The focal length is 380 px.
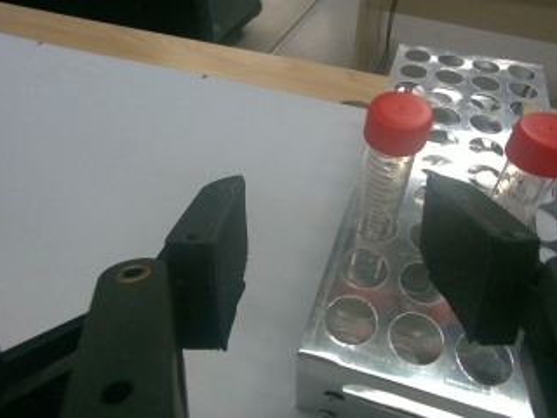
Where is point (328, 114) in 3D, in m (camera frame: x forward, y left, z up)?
(0.342, -0.046, 0.086)

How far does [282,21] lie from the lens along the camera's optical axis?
2051mm

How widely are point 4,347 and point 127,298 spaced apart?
0.195m

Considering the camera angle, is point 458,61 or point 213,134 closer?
point 458,61

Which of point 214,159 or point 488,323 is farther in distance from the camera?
point 214,159

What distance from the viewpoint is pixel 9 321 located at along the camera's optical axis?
21.9 cm

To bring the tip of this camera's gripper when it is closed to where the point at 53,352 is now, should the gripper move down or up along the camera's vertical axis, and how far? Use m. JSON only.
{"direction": "down", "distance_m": 0.019}

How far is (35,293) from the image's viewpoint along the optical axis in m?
0.230

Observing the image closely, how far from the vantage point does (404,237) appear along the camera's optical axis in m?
0.158

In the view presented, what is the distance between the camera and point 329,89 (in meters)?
0.405

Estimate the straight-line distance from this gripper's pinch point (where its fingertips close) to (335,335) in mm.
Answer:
44

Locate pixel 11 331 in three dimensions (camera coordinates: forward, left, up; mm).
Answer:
(215, 144, -66)

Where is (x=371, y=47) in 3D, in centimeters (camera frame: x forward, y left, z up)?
(148.7, -37.4, 64.5)

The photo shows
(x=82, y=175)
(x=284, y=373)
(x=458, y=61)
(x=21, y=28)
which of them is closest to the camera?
(x=284, y=373)

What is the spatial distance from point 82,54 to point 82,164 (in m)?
0.182

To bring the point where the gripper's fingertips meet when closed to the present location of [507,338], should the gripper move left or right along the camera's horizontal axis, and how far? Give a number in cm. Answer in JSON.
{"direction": "right", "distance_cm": 3.2}

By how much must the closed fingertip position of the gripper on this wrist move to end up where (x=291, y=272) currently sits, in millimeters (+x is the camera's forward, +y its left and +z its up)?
(122, 9, -33)

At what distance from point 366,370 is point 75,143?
0.295 m

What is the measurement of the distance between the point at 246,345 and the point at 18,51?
41.3 centimetres

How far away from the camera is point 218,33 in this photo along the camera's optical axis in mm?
1619

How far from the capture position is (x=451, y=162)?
7.51 inches

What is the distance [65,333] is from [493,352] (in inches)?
5.06

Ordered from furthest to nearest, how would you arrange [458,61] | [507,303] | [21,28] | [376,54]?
[376,54] > [21,28] > [458,61] > [507,303]

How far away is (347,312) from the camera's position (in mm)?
137

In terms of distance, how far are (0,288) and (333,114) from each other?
0.273m

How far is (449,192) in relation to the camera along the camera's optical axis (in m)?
0.089

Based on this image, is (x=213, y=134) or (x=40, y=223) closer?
(x=40, y=223)
